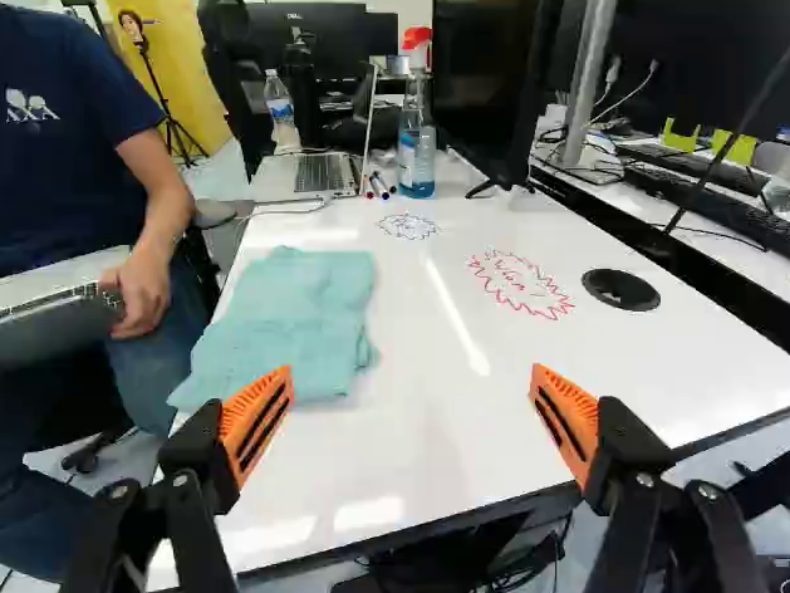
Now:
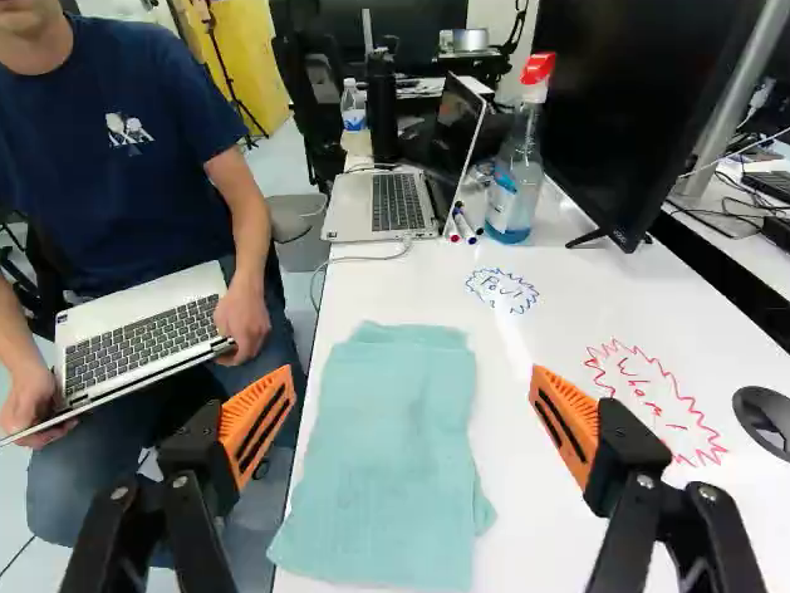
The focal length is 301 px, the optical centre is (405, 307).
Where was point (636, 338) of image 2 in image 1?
[511, 247]
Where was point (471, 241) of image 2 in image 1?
[384, 197]
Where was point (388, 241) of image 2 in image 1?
[310, 200]
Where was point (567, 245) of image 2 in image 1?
[466, 196]
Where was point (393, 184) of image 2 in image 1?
[318, 160]
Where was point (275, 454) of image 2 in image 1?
hidden
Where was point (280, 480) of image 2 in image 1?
hidden
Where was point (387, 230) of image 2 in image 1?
[308, 191]
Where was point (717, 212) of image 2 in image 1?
[588, 169]
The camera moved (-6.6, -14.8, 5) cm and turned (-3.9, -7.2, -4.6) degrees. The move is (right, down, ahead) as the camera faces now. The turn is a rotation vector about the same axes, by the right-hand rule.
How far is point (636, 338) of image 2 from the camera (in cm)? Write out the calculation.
Same point in image 1: (511, 247)
Lens distortion: small
With the camera's turn undone = (511, 247) rotated by (3.9, 7.2, 4.6) degrees = (564, 232)
Parallax in y = 232 - 338 = -106 px
Pixels from centre = 232 - 307 = -75 px
Depth = (focal length * move down - pixels from centre * move ahead) / parallax = (301 * (-14.8) - (-75) * 5) / (-106) = (-4454.8 - (-375)) / (-106) = -4079.8 / (-106) = 38.5 cm
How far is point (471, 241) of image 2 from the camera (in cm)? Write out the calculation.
Same point in image 1: (384, 197)
Lens distortion: small
With the camera's turn undone = (384, 197) rotated by (3.9, 7.2, 4.6) degrees = (432, 173)
Parallax in y = 173 - 241 = -68 px
Pixels from centre = 173 - 307 = -134 px
Depth = (focal length * move down - pixels from centre * move ahead) / parallax = (301 * (-14.8) - (-134) * 5) / (-68) = (-4454.8 - (-670)) / (-68) = -3784.8 / (-68) = 55.7 cm
